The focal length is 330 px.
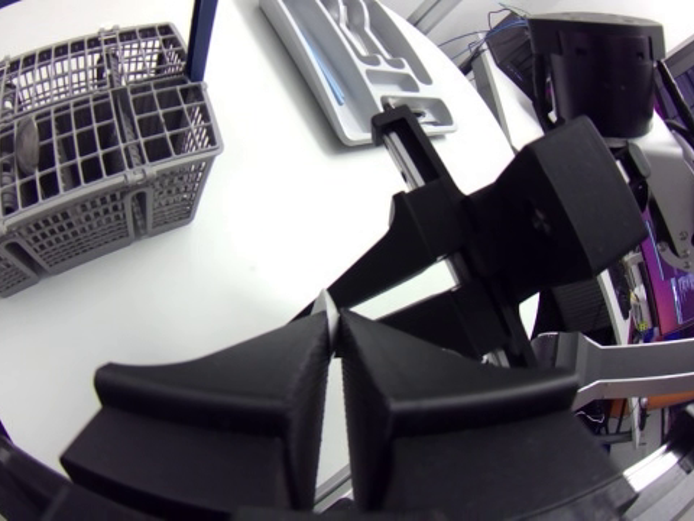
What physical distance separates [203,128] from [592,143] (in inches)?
8.22

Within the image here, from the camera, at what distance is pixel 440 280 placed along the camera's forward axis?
434mm

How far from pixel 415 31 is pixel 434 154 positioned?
0.800 meters

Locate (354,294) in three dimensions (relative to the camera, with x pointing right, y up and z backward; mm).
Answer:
(3, -14, -133)

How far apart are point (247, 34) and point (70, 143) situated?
1.225 ft

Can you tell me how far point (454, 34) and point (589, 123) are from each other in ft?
4.786

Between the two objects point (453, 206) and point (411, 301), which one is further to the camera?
point (411, 301)

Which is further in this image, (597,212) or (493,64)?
(493,64)

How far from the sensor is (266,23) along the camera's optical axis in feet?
1.377

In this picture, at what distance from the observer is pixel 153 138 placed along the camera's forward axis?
0.542 feet

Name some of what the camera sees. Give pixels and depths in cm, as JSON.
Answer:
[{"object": "grey cutlery basket", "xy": [75, 159], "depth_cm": 13.3}, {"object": "organizer", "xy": [350, 65], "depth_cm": 42.7}]

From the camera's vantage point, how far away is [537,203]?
9.3 centimetres

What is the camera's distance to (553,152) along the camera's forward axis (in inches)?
3.08

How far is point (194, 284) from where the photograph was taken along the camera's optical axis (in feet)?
0.882

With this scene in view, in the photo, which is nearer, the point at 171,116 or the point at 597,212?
the point at 597,212

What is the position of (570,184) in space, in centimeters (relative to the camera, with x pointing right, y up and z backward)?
(6.5, 2.1, -7.7)

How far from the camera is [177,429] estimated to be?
0.037 metres

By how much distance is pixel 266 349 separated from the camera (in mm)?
66
